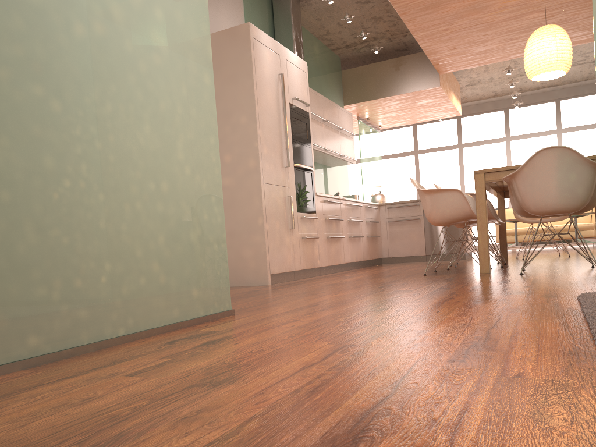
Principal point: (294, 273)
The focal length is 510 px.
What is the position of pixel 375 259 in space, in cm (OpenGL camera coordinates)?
(116, 19, -735)

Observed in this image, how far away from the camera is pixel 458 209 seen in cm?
420

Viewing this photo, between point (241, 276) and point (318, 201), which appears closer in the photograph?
point (241, 276)

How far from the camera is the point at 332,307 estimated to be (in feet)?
8.15

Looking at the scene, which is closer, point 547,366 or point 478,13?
point 547,366

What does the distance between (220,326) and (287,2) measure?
5409 mm

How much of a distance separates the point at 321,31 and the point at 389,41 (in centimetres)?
118

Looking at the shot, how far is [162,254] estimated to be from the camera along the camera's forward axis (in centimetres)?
202

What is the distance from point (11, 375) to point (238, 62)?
376cm

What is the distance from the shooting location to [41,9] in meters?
1.58

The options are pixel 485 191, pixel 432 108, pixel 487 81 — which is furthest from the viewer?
pixel 487 81

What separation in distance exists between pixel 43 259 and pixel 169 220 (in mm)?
606

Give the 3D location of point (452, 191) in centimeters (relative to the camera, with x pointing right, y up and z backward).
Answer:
(129, 66, -418)

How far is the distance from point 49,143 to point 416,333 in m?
1.27

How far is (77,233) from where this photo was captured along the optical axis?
1.66 meters

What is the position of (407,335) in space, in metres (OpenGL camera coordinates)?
(0.34, -0.19, -1.57)

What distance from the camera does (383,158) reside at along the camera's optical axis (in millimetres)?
12707

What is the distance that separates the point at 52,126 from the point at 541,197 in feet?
10.4

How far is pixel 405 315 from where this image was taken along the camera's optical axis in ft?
6.62

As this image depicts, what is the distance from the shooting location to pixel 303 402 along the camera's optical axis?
3.12 ft

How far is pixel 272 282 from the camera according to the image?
4.60m

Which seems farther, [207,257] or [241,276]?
[241,276]

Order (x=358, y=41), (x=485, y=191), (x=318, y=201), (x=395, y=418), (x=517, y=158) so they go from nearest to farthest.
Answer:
(x=395, y=418) < (x=485, y=191) < (x=318, y=201) < (x=358, y=41) < (x=517, y=158)
